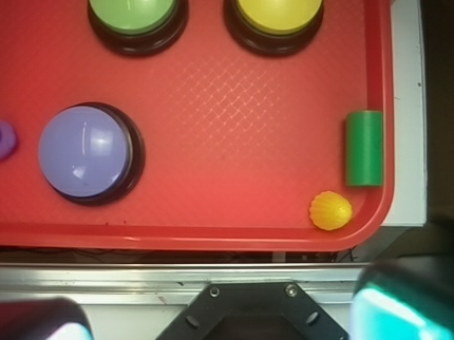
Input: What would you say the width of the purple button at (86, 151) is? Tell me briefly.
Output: The purple button at (86, 151) is roughly 2.9 inches across.
